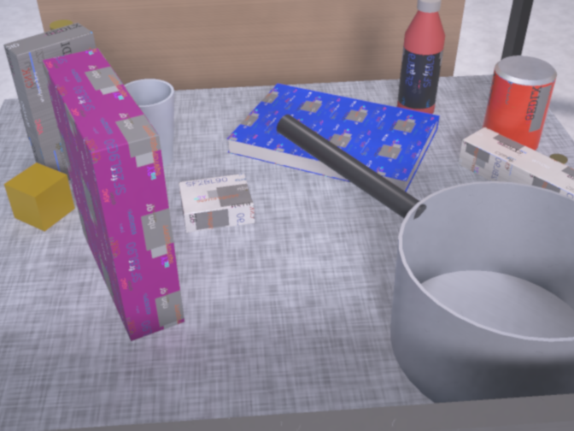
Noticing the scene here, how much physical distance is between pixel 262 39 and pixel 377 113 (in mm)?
498

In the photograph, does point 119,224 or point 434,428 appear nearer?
point 434,428

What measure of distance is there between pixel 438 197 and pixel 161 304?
0.918 feet

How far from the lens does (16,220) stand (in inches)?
31.92

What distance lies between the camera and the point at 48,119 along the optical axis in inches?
31.90

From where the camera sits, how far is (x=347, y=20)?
4.480 ft

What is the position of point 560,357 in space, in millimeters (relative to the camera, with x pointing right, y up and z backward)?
(206, -107, -530)

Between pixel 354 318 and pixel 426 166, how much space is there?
0.28 metres

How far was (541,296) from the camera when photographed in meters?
0.71

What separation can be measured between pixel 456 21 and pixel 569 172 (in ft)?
2.17

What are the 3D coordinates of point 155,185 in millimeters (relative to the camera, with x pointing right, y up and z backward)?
(-109, 24, -576)

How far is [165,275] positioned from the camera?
0.64 metres

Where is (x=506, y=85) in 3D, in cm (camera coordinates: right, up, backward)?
(26.6, 15.8, -85.4)

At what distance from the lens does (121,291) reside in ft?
2.04

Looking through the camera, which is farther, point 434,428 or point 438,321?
point 438,321

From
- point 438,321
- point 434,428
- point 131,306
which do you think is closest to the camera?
point 434,428

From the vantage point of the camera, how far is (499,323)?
679 millimetres

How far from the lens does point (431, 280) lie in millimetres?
726

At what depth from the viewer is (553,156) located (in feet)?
2.97

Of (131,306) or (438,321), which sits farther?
(131,306)

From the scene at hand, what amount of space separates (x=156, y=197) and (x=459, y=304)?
322 millimetres

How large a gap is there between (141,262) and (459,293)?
1.053ft

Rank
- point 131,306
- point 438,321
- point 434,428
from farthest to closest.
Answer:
point 131,306 → point 438,321 → point 434,428
